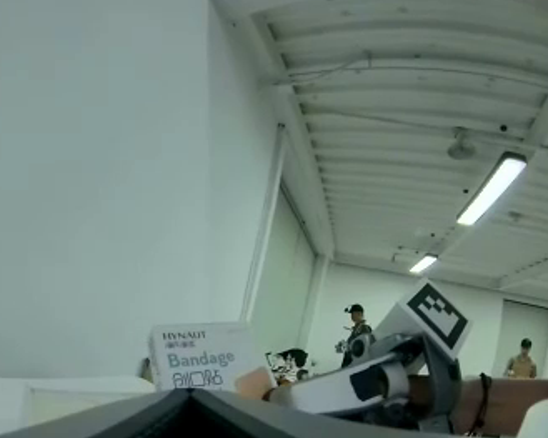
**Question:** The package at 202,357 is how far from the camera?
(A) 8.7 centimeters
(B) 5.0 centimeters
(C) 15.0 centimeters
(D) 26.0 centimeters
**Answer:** C

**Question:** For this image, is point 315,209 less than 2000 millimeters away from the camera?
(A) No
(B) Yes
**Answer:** A

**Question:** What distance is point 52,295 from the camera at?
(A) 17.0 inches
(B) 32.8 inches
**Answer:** A

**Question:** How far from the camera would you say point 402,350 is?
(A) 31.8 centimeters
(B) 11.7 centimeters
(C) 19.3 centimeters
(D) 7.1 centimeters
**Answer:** C

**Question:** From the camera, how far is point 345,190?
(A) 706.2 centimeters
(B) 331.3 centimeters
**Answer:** B

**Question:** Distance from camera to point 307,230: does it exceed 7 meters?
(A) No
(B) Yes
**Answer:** A

